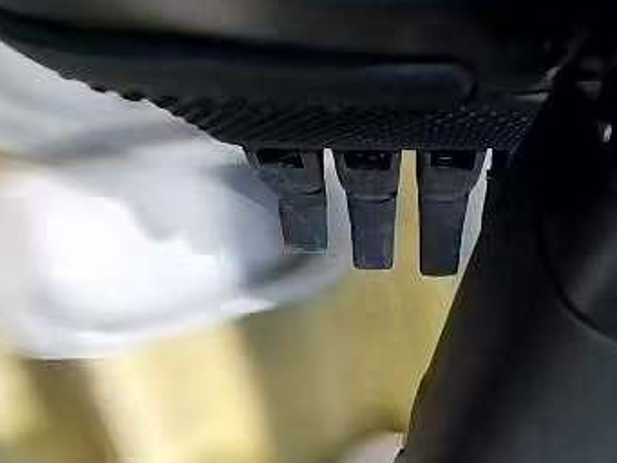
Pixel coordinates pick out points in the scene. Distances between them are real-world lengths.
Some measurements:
d(the point at (460, 76), the point at (531, 398))	1.5 inches
the point at (522, 460) camera distance	2.5 inches
the point at (514, 263) depth (from camera)	2.3 inches
camera range to the point at (411, 444)	3.2 inches
viewer distance to the point at (460, 76)	2.4 inches
line length the point at (522, 460) to the point at (411, 444)	0.8 inches
the point at (531, 398) depth (from camera)	2.4 inches
the point at (541, 301) z-depth	2.2 inches
